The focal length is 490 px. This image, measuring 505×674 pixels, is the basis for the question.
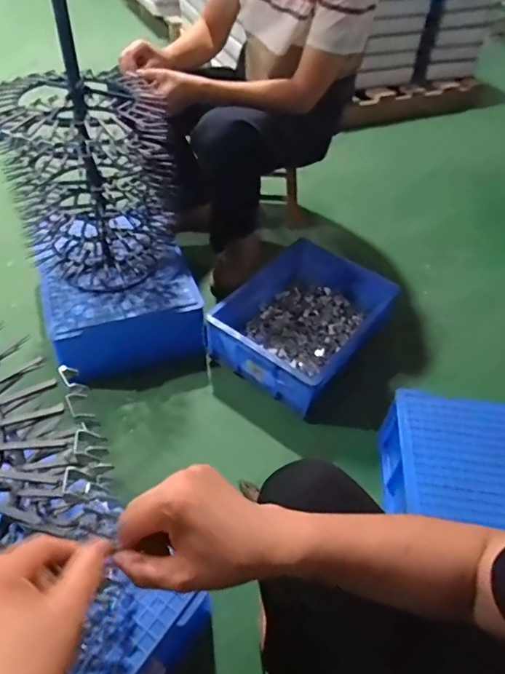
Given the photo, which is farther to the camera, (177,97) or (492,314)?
(492,314)

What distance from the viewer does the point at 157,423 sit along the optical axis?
1.057 m

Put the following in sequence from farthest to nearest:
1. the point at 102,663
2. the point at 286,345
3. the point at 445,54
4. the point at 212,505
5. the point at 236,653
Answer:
the point at 445,54, the point at 286,345, the point at 236,653, the point at 102,663, the point at 212,505

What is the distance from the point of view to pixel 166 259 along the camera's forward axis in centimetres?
116.2

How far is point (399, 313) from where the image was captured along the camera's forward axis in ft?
3.867

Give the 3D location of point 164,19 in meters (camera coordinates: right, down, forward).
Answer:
(-0.420, -1.508, 2.317)

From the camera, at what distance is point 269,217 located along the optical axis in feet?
5.353

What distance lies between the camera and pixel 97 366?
1092 mm

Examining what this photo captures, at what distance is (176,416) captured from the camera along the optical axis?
1.070 m

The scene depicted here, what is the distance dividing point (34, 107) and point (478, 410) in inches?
41.90

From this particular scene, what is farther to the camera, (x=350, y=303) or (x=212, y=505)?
(x=350, y=303)

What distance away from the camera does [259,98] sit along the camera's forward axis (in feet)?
3.689

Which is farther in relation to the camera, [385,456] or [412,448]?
[385,456]

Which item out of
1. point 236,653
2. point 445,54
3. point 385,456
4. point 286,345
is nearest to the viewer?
point 236,653

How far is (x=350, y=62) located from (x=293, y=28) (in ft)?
0.478

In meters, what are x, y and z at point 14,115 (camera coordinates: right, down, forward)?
(-0.456, -0.425, 0.937)

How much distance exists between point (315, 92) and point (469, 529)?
1.014m

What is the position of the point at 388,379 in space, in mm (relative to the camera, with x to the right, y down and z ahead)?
(340, 107, 1224)

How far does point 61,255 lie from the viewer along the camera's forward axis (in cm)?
105.0

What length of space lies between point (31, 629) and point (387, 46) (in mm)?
2191

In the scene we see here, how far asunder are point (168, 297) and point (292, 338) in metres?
0.313

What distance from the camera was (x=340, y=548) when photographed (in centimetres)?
37.9

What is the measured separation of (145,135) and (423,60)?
142.5cm
